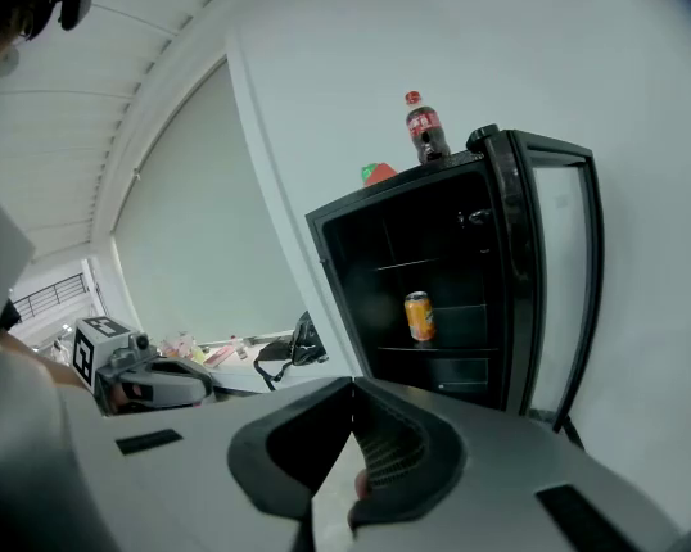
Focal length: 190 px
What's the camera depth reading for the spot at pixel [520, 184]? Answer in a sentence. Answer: The camera is separated from the spot at pixel [520, 184] by 16.8 cm.
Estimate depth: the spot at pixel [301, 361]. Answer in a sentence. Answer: The distance between the lens and the spot at pixel [301, 361] is 105.1 cm.
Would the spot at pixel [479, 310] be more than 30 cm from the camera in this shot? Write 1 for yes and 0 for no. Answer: 1
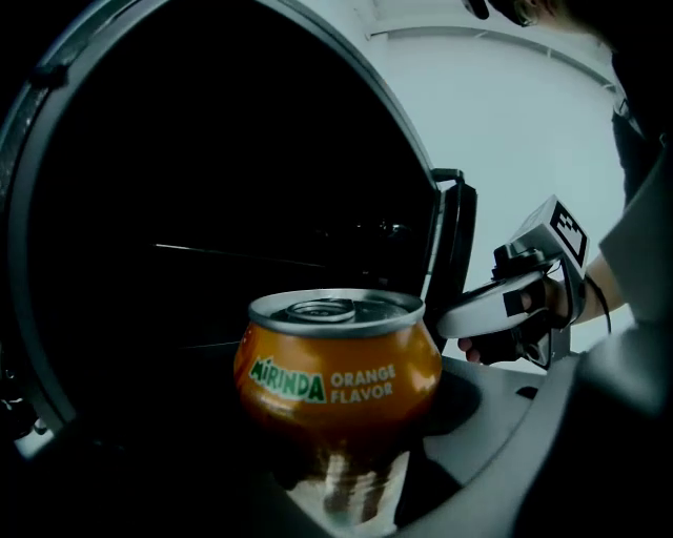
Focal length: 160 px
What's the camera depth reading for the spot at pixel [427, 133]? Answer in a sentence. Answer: The camera is separated from the spot at pixel [427, 133] by 48.9 cm.
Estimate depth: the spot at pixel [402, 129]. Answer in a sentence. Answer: The distance between the lens and the spot at pixel [402, 129] is 11.3 cm.
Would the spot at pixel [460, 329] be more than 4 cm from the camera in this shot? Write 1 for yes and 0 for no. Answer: 1
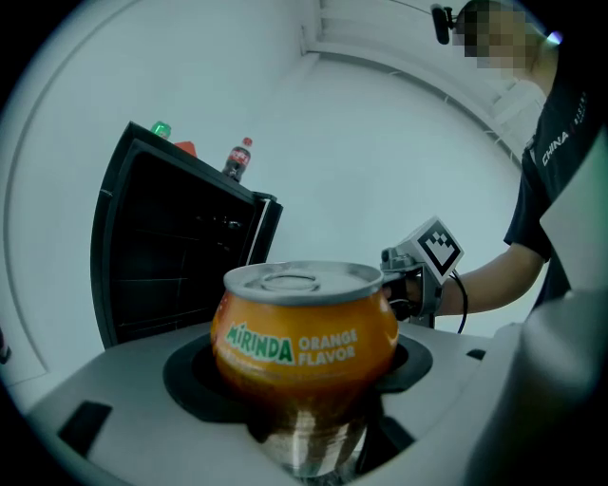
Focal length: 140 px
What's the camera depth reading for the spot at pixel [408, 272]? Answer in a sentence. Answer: The camera is separated from the spot at pixel [408, 272] by 14.2 cm.
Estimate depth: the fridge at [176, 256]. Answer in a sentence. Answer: The distance between the lens and the fridge at [176, 256] is 47.2 cm.
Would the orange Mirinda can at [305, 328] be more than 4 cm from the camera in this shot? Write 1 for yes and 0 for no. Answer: 1
